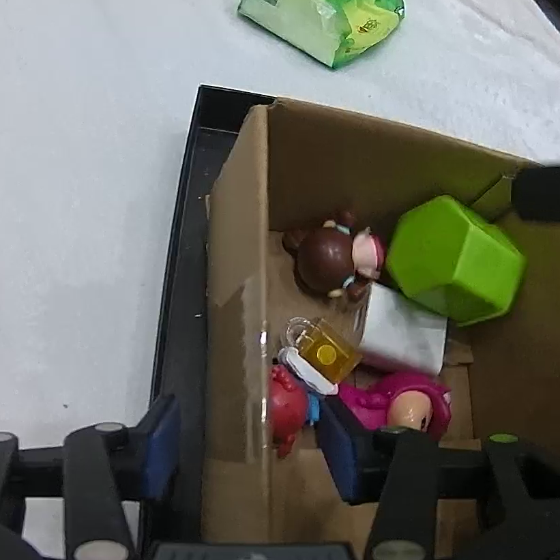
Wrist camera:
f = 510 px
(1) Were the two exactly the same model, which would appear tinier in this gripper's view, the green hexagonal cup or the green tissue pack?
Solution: the green tissue pack
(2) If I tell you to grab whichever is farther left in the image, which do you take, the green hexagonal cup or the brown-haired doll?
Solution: the brown-haired doll
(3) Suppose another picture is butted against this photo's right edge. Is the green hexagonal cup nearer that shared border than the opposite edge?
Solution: yes
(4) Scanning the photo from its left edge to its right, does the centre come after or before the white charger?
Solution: before
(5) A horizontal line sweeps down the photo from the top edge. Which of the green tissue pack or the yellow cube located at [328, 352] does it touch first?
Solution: the green tissue pack
